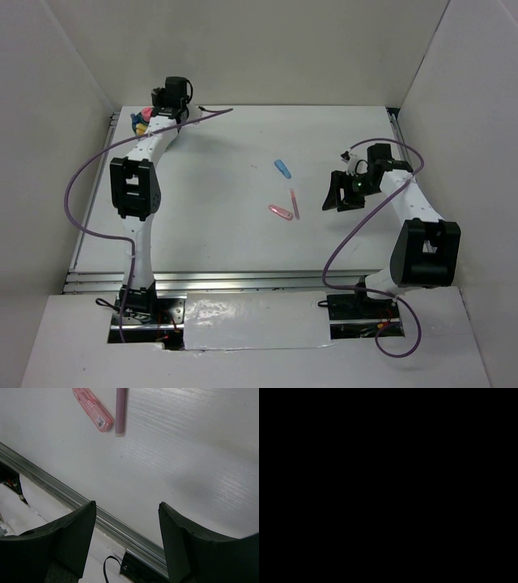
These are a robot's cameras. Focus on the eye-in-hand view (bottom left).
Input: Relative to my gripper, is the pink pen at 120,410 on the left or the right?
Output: left
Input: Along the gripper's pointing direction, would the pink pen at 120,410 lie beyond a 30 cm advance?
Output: no
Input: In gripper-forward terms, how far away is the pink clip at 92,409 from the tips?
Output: 15.7 cm
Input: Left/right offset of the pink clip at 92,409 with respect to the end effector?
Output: 5.6 cm left
